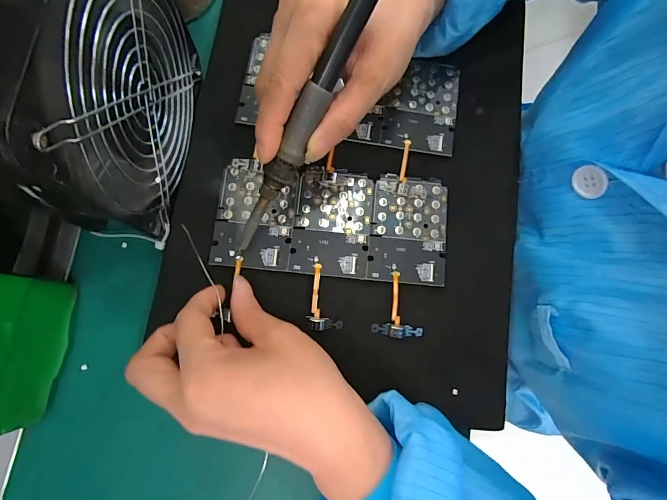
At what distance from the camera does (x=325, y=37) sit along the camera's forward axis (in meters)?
0.189

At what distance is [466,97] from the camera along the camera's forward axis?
0.298 m

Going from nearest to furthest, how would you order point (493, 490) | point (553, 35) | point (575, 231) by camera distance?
point (493, 490)
point (575, 231)
point (553, 35)

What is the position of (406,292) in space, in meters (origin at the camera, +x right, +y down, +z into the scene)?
(0.052, 0.030, 0.263)

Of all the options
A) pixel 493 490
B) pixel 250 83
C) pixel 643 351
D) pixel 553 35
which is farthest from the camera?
pixel 553 35

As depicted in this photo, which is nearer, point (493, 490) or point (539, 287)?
point (493, 490)

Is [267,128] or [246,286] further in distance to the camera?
[246,286]

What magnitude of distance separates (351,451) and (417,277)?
0.125 metres

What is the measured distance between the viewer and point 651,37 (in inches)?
7.63

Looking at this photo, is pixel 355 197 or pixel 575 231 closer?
pixel 575 231

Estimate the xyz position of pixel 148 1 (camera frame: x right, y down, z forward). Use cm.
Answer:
(-10.2, -13.8, 20.4)

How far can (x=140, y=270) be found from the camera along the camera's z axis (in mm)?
277

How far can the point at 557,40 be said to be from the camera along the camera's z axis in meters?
0.545

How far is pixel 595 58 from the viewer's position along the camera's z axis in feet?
0.733

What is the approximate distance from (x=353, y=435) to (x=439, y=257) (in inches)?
5.43

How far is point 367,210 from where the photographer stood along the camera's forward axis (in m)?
0.272

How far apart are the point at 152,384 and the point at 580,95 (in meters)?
0.301

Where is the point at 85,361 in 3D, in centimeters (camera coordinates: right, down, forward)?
(-17.2, 7.8, 25.6)

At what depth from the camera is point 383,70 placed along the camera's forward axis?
0.678ft

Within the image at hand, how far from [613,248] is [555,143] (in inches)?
3.09

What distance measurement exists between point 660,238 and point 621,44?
0.112m

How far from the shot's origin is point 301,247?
26.5cm

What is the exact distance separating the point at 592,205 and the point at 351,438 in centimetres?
19.4
